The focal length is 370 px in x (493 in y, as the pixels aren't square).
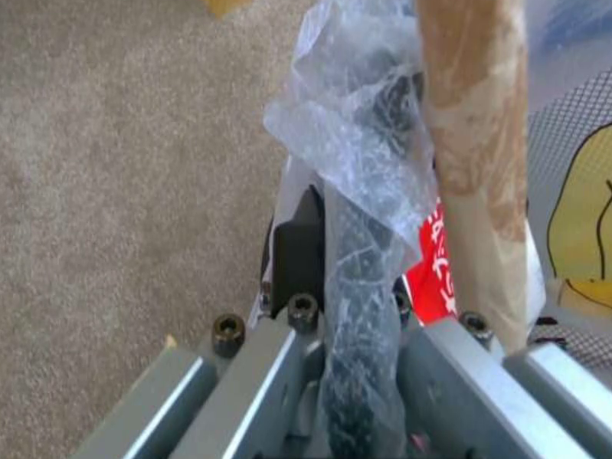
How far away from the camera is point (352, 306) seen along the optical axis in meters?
0.10

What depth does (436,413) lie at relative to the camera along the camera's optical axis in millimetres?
87

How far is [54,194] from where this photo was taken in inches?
15.74

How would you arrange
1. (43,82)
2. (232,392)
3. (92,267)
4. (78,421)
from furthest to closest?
(43,82) > (92,267) > (78,421) > (232,392)

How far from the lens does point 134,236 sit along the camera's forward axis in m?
0.41

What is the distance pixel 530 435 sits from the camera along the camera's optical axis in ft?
0.21

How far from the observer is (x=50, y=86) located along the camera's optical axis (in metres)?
0.44

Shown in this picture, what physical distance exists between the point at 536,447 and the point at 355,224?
0.06 m

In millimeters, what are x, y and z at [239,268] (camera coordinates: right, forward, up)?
(-79, 439, -34)

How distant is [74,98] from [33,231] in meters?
0.14

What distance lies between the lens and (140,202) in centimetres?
42.8

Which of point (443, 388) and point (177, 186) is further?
point (177, 186)

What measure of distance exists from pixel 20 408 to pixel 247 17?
1.602 feet

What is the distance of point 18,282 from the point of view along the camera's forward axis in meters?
0.36

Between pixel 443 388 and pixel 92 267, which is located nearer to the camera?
pixel 443 388

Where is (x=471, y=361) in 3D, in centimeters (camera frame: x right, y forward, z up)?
(3.5, 8.1, -2.1)

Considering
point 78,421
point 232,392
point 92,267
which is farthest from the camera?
point 92,267

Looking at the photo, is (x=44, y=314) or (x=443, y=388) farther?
(x=44, y=314)

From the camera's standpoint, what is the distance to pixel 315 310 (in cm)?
10.1

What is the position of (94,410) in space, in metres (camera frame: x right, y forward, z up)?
(-0.201, 0.346, -0.129)

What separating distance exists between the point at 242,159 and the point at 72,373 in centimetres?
26.6

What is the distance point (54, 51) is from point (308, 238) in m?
0.51
